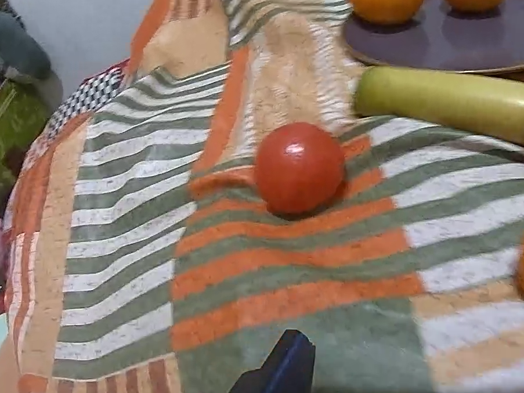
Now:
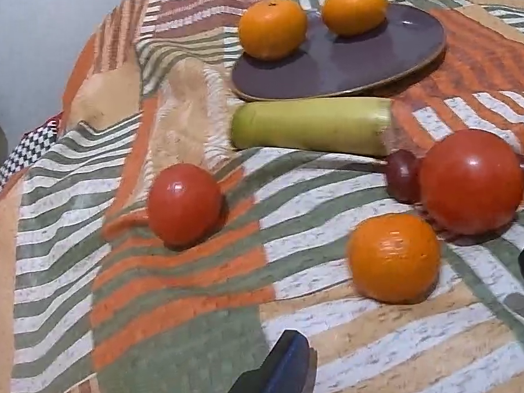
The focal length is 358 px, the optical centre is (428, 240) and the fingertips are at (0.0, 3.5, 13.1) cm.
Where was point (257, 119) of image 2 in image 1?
[392, 86]
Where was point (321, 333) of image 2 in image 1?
[486, 339]
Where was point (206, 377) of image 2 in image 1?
[345, 379]
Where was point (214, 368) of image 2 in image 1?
[356, 369]
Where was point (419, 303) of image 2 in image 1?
out of view
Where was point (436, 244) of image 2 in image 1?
out of view
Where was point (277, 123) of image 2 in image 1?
[415, 93]
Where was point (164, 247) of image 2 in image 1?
[270, 214]
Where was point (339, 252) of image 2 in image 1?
[493, 245]
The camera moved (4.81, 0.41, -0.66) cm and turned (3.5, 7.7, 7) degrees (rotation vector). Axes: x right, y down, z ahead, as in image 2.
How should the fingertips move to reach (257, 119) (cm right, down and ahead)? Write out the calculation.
Match in image 1: (392, 86)
Lens distortion: too large to triangulate
Depth by eye ~ 19.0 cm
Right of the camera ~ -10.4 cm
Down from the camera ~ -7.3 cm
Offset = (right, down, depth) - fingertips = (-10.4, -7.3, 19.0) - (0.0, 3.5, 13.1) = (-10.4, -10.8, 5.9) cm
Between the fingers? no
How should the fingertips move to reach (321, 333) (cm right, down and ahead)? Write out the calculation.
Match in image 1: (486, 339)
Lens distortion: small
Corrected for the turn = (486, 339) rotated by (-3.5, -7.7, -7) degrees = (451, 356)
Shift in x = 451 - 321 = 130 px
Pixels from centre = 451 - 428 = 23 px
Depth = (focal length * move right - pixels from centre * move ahead) / shift = (358 * 4.81 - 23 * (-0.66)) / 130 = (1721.98 - (-15.18)) / 130 = 1737.16 / 130 = 13.4 cm
Right of the camera ~ -4.3 cm
Down from the camera ~ 3.7 cm
Offset = (right, down, depth) - fingertips = (-4.3, 3.7, 13.4) - (0.0, 3.5, 13.1) = (-4.3, 0.2, 0.3) cm
Between the fingers? maybe
